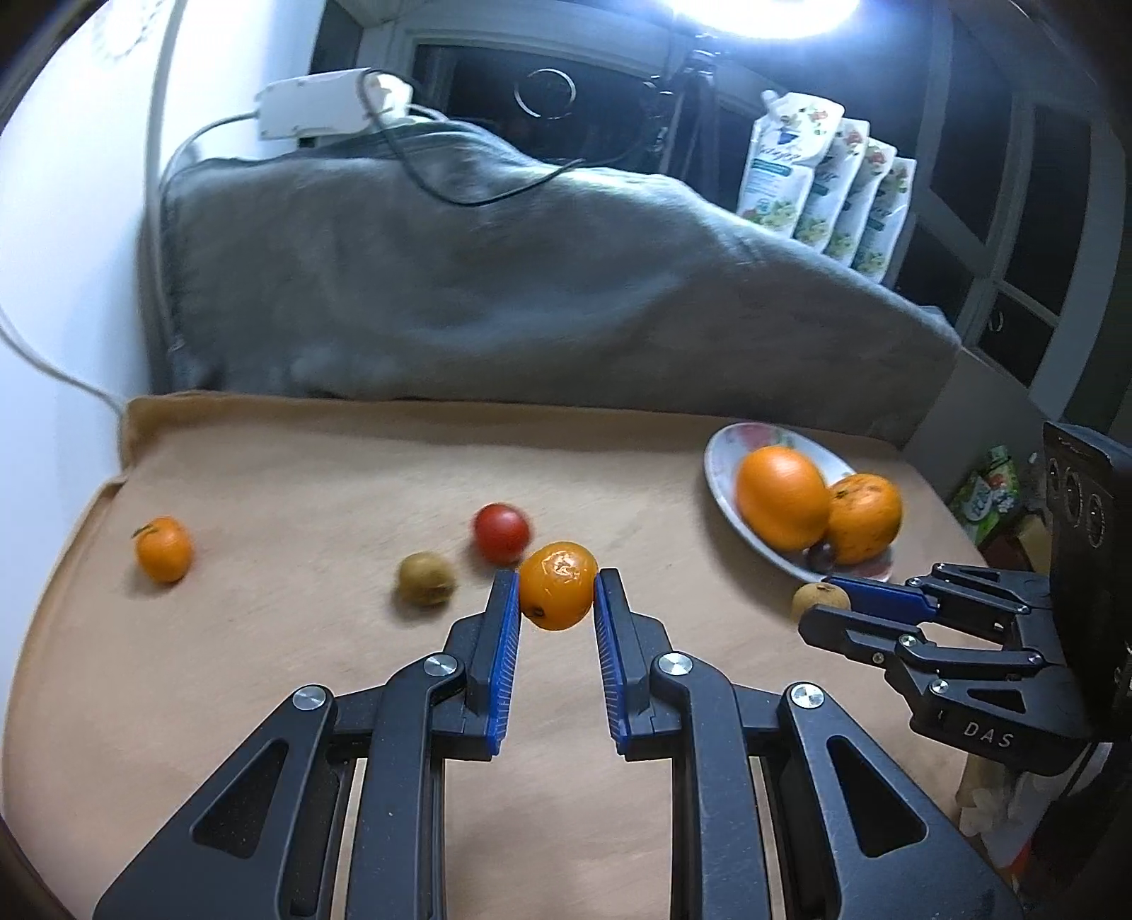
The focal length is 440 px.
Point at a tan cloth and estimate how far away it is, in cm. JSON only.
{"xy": [281, 468], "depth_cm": 24.8}
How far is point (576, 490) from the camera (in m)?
0.290
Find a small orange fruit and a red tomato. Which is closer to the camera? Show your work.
Small orange fruit: at (556, 576), depth ≈ 11.8 cm
Red tomato: at (501, 529), depth ≈ 22.6 cm
Depths: 11.8 < 22.6
Answer: small orange fruit
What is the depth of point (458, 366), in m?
0.282
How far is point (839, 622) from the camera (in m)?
0.138
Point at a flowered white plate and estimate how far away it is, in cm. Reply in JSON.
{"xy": [733, 442], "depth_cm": 33.4}
